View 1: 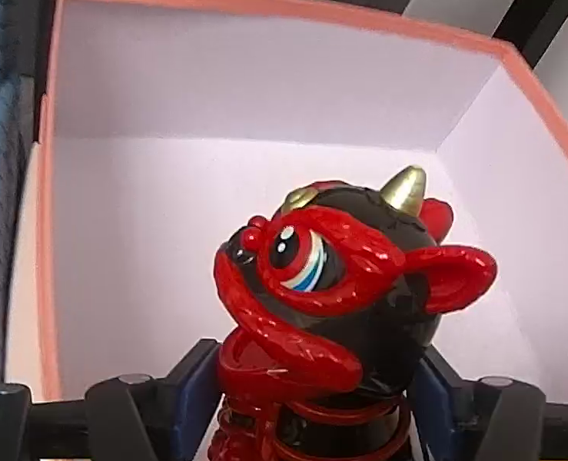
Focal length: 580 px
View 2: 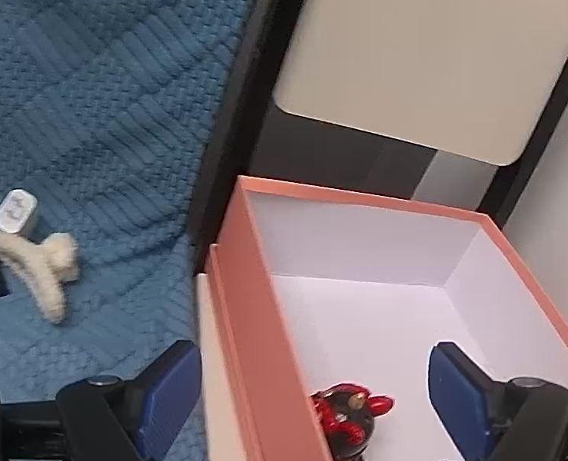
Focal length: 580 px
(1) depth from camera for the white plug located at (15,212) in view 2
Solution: ~0.50 m
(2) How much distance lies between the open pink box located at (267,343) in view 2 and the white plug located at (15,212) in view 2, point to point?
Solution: ~0.27 m
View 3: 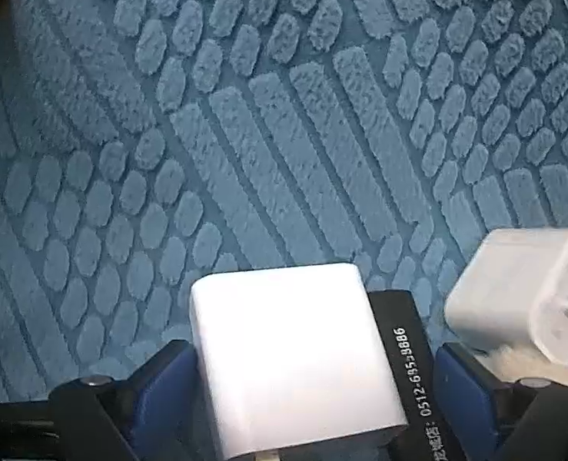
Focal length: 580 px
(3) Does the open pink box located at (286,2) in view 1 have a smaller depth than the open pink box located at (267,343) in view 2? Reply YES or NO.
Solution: YES
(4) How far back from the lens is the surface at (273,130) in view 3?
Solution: ~0.15 m
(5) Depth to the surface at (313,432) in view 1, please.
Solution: ~0.12 m
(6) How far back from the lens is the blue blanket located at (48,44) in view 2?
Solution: ~0.46 m
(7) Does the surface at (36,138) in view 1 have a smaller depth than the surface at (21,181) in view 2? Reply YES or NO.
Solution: YES
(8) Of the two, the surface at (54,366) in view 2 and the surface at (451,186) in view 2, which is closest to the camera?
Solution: the surface at (54,366) in view 2
